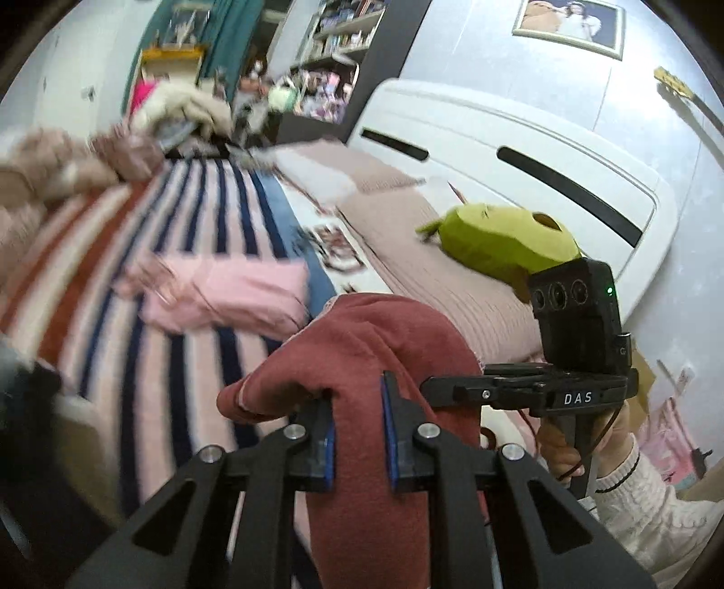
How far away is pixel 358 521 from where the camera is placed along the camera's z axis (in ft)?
0.253

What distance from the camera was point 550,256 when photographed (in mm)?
454

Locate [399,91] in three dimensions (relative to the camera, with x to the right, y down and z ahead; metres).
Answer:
(0.195, -1.059, 1.063)

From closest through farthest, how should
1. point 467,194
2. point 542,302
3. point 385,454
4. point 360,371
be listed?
point 385,454
point 360,371
point 542,302
point 467,194

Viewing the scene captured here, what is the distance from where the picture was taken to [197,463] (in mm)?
64

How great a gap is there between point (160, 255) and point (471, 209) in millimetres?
668

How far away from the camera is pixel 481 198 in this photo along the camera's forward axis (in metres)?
0.804

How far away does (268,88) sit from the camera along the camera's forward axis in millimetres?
2014

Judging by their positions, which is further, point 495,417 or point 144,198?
point 144,198

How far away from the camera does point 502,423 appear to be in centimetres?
36.5

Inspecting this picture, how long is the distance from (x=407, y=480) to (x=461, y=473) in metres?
0.016

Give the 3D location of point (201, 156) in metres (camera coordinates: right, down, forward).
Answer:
(-0.979, -0.925, 1.324)

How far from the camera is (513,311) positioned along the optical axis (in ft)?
1.547

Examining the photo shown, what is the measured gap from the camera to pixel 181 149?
1234mm

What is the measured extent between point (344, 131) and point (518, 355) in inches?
57.22

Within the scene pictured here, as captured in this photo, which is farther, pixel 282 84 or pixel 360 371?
pixel 282 84

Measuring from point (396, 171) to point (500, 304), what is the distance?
29.67 inches

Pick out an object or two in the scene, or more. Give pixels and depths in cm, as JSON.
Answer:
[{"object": "folded pink garment", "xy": [235, 293], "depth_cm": 36.1}, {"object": "red garment", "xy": [362, 363], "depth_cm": 12.5}, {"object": "striped blanket", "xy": [189, 218], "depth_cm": 57.6}]
